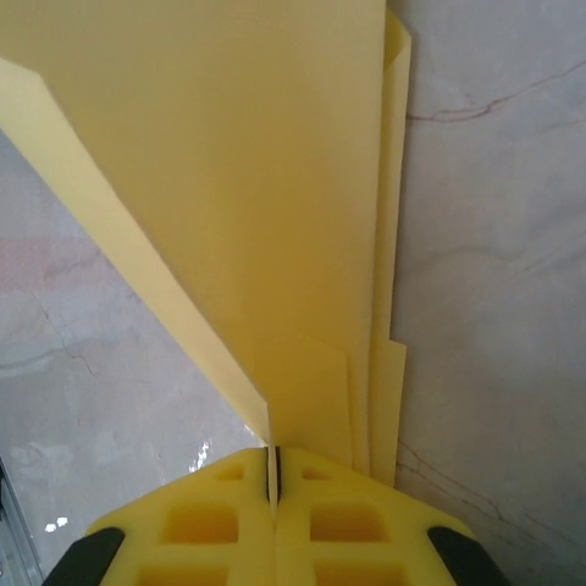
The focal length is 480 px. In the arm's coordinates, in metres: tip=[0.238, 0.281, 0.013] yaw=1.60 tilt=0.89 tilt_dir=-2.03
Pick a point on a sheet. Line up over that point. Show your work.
Sheet: at (250, 183)
Going straight down, the gripper lands at: (298, 465)
Error right in the image ≈ 0.010 m, after correcting for the viewing angle (in raw pixels, the point is left of the landing spot)
Error up in the image ≈ 0.053 m
Image right, in the arm's axes = (cos(yaw), sin(yaw)) = (cos(1.60), sin(1.60)) = (-0.029, 1.000)
Image up, in the arm's axes = (-sin(yaw), cos(yaw)) = (-1.000, -0.029)
Move = error right × image right + error up × image up = 0.010 × (-0.029, 1.000) + 0.053 × (-1.000, -0.029) = (-0.053, 0.008) m
New position = tip + move = (0.238, 0.281) + (-0.053, 0.008) = (0.185, 0.289) m
Distance to move = √((-0.053)² + 0.008²) = 0.054 m
Lined up to begin with (within 0.02 m)? 0.054 ≥ 0.02, so no
